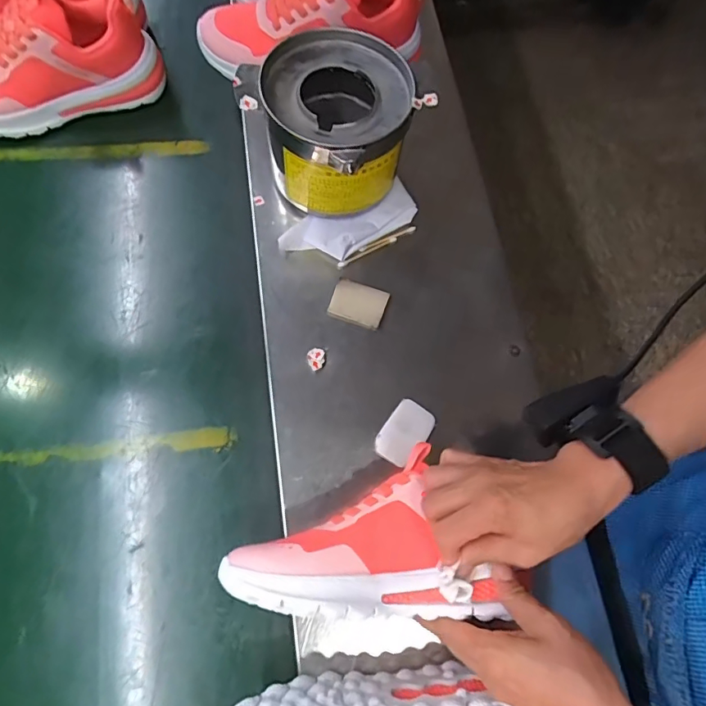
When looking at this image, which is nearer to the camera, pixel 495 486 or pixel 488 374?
pixel 495 486

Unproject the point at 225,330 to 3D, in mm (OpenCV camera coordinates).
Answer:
(-132, -23, 493)

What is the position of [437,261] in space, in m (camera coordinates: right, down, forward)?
(0.091, -0.098, 0.514)

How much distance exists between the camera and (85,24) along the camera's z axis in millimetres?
523

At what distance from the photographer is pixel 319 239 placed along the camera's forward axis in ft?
1.639

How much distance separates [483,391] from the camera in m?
0.484

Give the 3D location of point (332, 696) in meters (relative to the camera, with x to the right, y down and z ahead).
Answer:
(-0.015, 0.243, 0.338)

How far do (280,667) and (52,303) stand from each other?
0.425m

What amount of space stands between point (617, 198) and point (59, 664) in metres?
1.611

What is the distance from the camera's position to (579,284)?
1.508 meters

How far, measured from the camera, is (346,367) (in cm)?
46.6

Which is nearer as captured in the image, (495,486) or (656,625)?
(495,486)

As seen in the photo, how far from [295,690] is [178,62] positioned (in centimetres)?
67.8

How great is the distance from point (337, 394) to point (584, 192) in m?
1.258

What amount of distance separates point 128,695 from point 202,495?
0.162 meters

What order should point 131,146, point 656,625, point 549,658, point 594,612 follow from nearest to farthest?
point 549,658
point 656,625
point 594,612
point 131,146

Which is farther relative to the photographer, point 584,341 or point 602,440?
point 584,341

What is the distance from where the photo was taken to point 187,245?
0.525 metres

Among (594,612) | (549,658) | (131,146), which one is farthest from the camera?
(131,146)

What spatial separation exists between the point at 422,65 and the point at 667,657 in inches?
21.36

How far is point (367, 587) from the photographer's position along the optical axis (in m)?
0.328

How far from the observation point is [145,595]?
0.414 metres

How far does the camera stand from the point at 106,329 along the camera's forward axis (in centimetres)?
50.8
